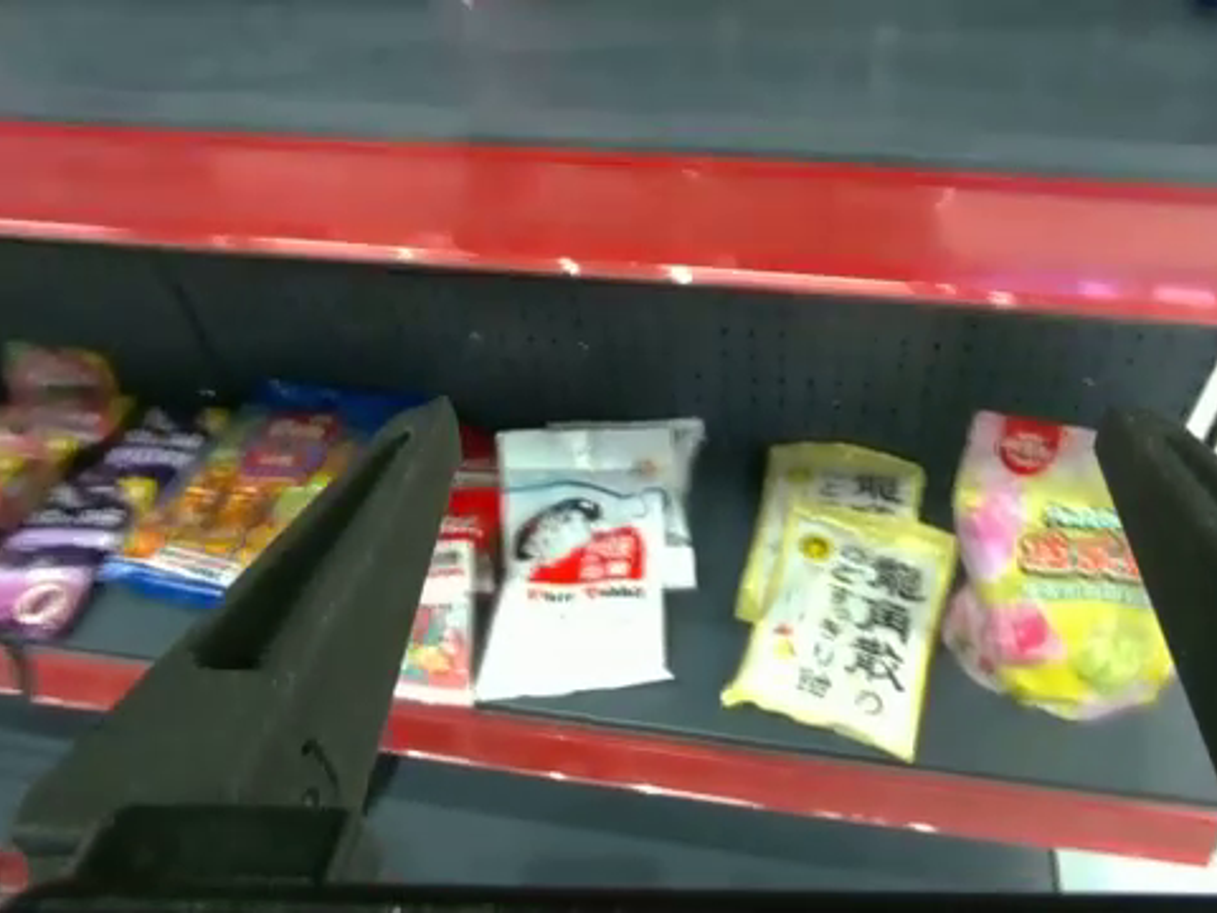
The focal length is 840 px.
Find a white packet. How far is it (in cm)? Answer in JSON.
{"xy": [579, 630], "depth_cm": 61.5}
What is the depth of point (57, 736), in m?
1.04
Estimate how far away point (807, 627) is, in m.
0.61
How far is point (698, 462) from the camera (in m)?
0.76
